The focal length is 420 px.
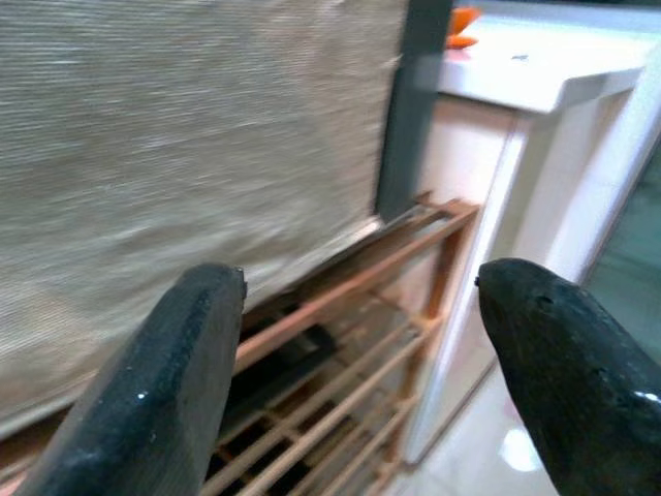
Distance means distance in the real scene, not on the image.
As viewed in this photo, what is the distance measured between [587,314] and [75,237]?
0.188m

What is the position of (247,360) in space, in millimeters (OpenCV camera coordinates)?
(-57, 83, 295)

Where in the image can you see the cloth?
[197, 155]

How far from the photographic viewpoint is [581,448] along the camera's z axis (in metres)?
0.066

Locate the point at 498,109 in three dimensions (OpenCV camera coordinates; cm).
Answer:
(20.2, -15.8, 49.8)

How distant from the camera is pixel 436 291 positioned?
24.79 inches

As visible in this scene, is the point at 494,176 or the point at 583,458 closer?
the point at 583,458

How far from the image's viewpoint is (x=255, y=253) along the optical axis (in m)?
0.274

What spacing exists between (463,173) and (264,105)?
387 mm

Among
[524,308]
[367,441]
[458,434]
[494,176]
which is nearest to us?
[524,308]

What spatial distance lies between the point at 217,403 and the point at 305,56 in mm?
211

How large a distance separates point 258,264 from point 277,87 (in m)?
0.113

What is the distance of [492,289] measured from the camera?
0.094 meters

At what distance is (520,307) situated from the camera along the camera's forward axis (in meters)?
0.081

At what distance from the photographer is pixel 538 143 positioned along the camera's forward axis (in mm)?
539

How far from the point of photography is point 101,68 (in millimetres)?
162

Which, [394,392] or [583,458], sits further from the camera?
[394,392]

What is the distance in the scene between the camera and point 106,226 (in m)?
0.189
